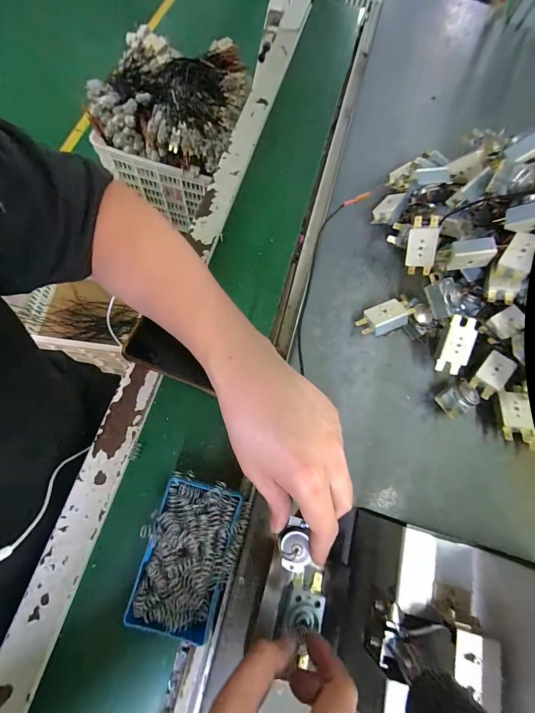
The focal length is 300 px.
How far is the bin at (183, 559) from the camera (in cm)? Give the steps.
Edge pixels: (201, 482), (164, 633)
Physical size ~ 13.5 cm
Size in the image = sqrt((201 - 164)**2 + (633 - 482)**2) = 155 px
Depth = focal length * physical size / size in the image = 300 * 13.5 / 155 = 26.1 cm
